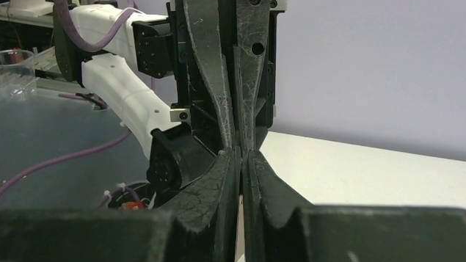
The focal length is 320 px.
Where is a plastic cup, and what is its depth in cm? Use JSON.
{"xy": [13, 62], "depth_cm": 70.7}
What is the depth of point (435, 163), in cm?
68.6
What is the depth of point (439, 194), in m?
0.602
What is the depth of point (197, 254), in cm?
5.0
